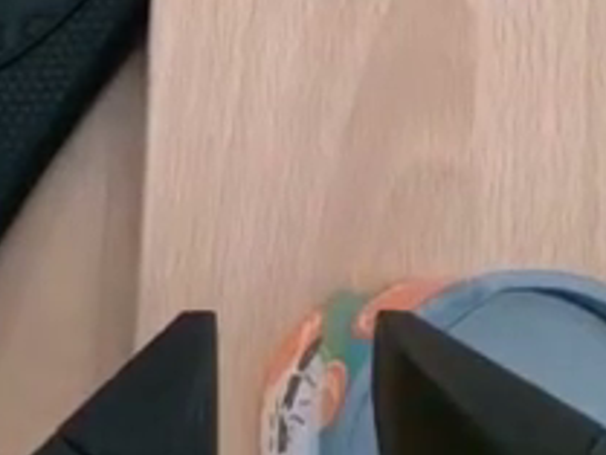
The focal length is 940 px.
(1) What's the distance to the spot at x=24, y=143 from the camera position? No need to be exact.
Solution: 22 centimeters.
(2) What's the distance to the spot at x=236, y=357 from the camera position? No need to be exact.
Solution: 20 centimeters.
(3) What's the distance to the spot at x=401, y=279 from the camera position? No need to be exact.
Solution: 21 centimeters.
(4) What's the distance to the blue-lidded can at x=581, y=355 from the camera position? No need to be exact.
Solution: 15 centimeters.
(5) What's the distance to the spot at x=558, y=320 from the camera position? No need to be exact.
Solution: 15 centimeters.
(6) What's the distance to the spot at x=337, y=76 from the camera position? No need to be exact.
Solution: 21 centimeters.
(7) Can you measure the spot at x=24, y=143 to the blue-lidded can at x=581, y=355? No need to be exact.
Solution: Roughly 14 centimeters in a straight line.
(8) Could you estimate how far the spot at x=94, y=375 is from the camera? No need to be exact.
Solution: Around 23 centimeters.
